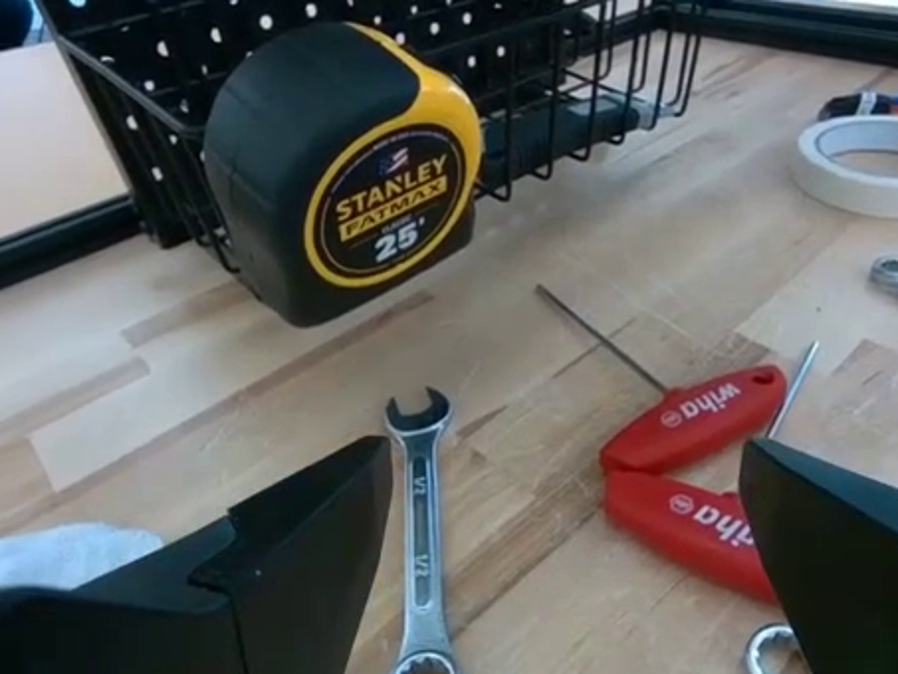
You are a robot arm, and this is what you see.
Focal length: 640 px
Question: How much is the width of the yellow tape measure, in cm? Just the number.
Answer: 8.6

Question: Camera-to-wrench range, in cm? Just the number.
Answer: 21.3

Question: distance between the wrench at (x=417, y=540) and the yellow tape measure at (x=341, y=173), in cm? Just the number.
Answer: 11.8

